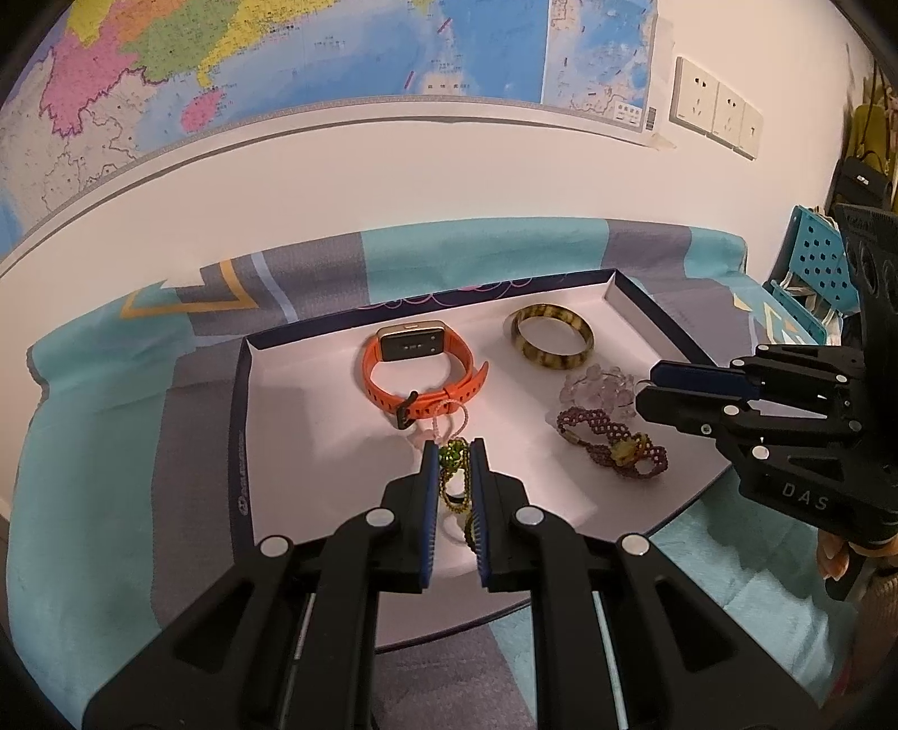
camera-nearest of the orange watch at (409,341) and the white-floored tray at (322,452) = the white-floored tray
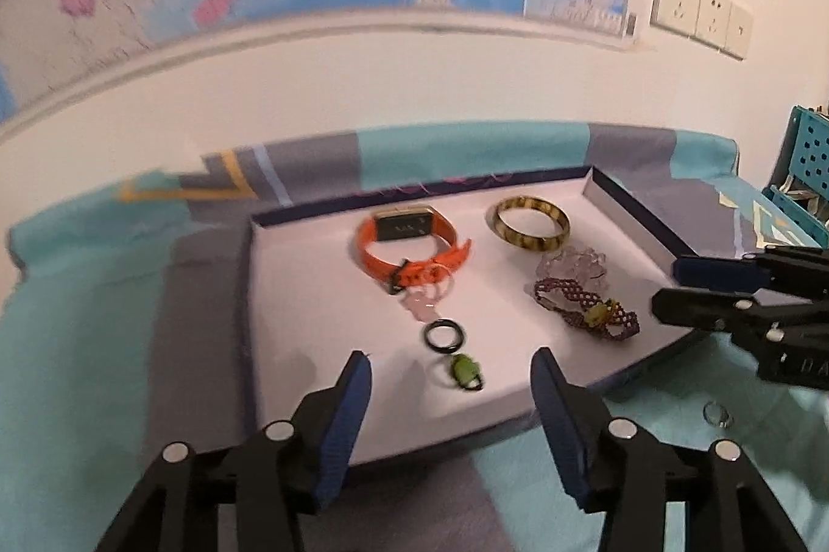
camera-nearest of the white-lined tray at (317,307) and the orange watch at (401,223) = the white-lined tray
